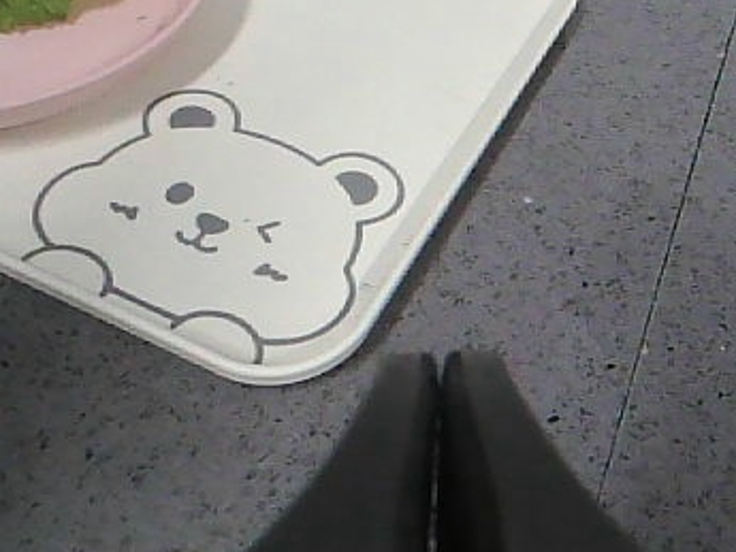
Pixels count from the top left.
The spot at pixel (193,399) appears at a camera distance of 32.5cm.
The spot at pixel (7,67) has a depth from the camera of 40.0cm.
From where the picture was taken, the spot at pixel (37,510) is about 30.1cm away.
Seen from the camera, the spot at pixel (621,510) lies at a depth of 31.1cm.
